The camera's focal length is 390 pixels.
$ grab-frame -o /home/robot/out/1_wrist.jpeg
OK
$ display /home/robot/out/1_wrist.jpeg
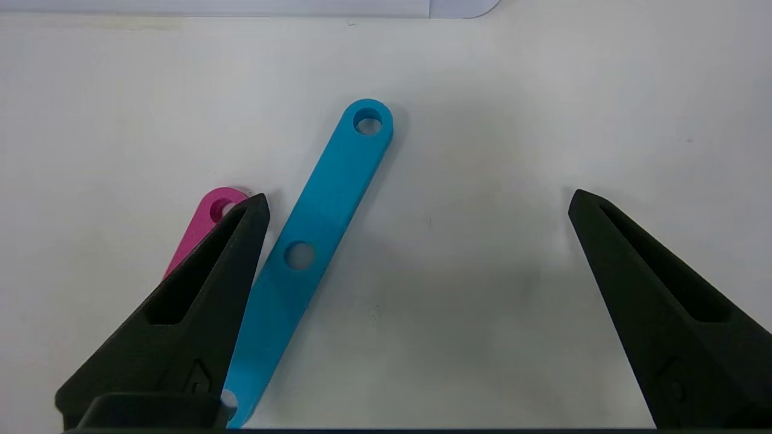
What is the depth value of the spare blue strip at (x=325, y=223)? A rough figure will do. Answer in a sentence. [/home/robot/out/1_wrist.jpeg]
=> Judging by eye, the spare blue strip at (x=325, y=223) is 13 centimeters from the camera.
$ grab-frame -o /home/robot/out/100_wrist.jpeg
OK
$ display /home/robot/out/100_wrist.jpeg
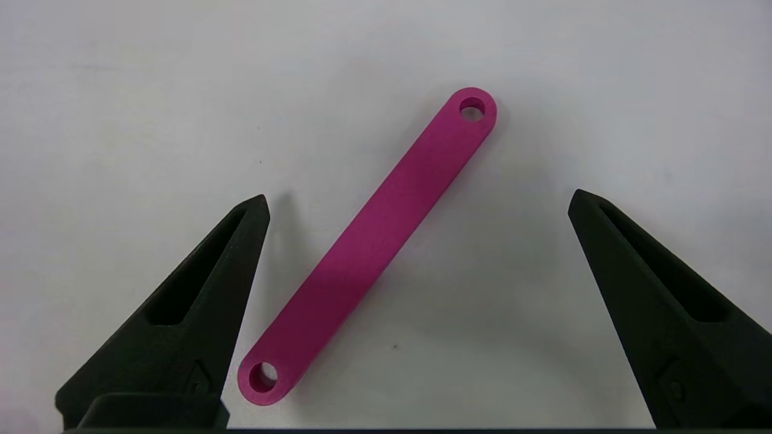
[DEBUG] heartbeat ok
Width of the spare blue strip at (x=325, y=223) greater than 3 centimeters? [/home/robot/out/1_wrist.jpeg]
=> no
